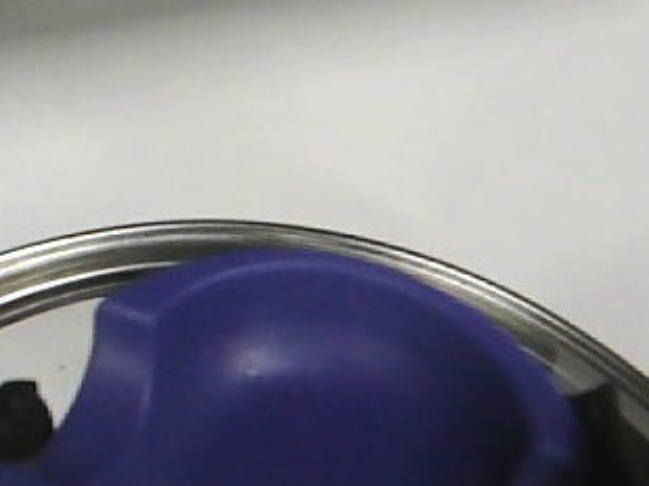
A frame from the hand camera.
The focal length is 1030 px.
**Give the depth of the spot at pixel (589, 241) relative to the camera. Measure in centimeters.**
Roughly 50.6 cm from the viewpoint.

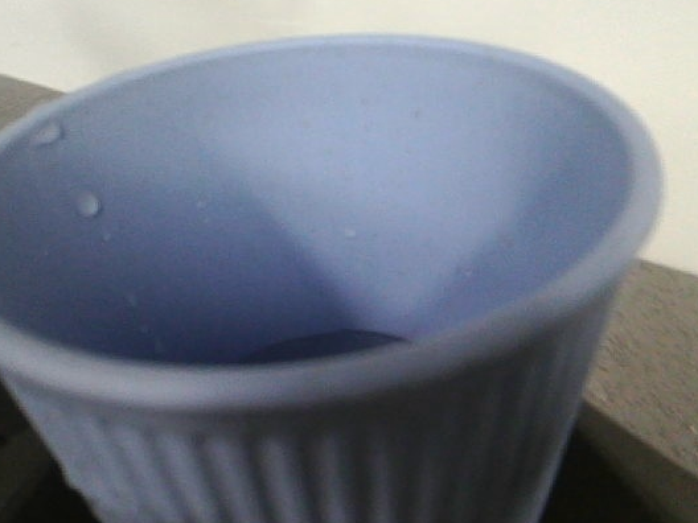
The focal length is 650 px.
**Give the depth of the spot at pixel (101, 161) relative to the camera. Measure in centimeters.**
Roughly 10.7 cm from the viewpoint.

